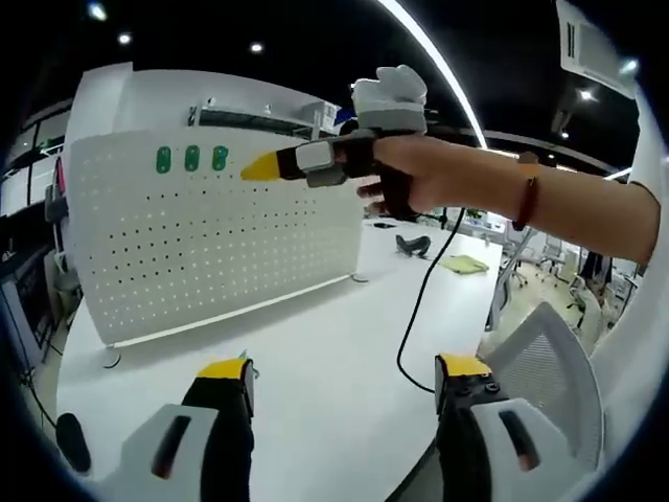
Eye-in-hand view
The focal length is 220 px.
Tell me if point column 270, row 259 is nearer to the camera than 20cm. no
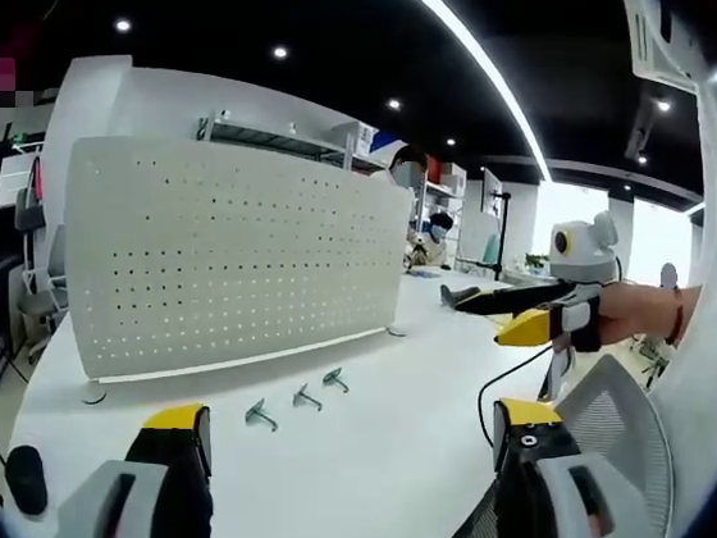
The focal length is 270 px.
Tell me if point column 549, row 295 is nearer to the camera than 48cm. yes
